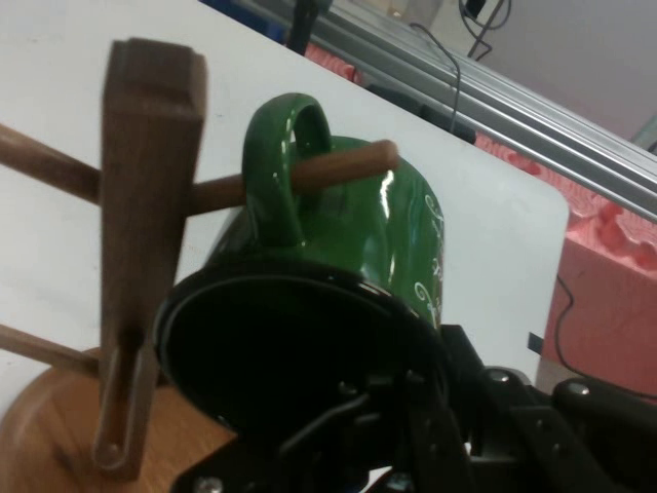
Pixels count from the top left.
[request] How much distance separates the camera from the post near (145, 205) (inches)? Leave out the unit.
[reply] 6.8
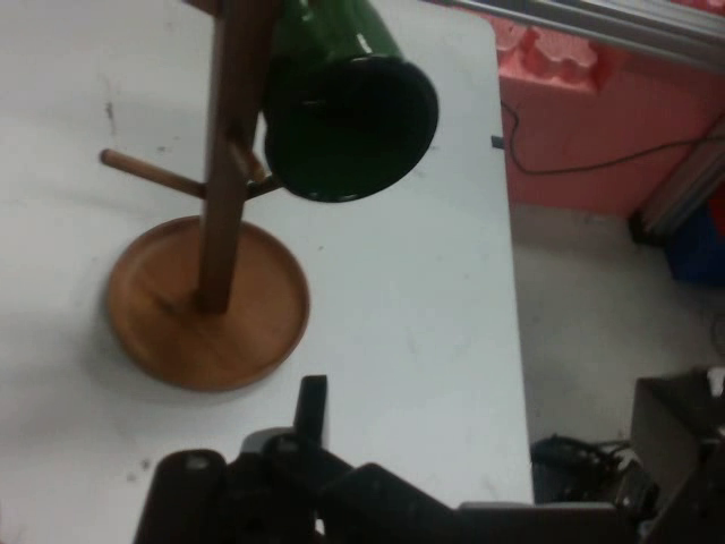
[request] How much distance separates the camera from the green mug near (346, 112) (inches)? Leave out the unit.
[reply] 16.0
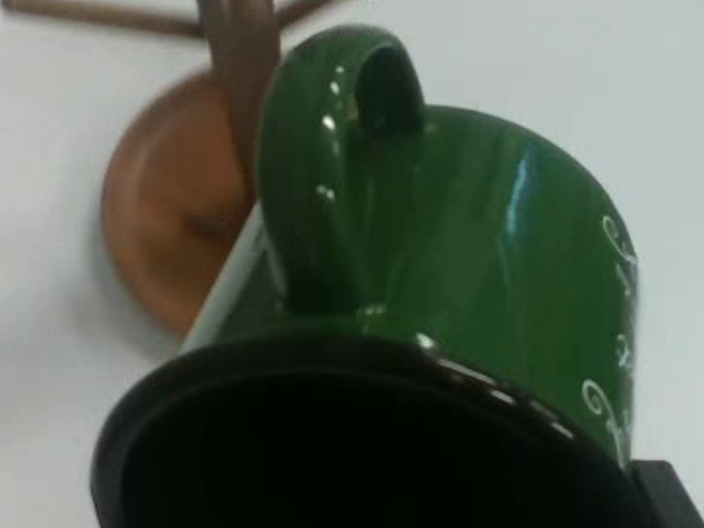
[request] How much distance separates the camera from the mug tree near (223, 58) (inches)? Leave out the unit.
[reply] 15.4
